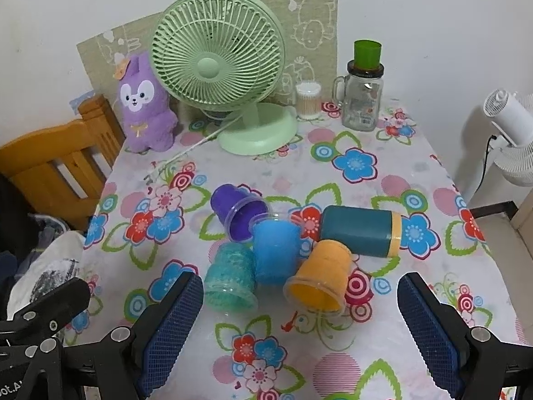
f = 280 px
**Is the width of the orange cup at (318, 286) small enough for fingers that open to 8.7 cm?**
yes

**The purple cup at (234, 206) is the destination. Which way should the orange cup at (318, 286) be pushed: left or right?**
left

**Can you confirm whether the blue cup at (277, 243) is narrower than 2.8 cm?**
no

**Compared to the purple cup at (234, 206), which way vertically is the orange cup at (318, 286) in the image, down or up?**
down

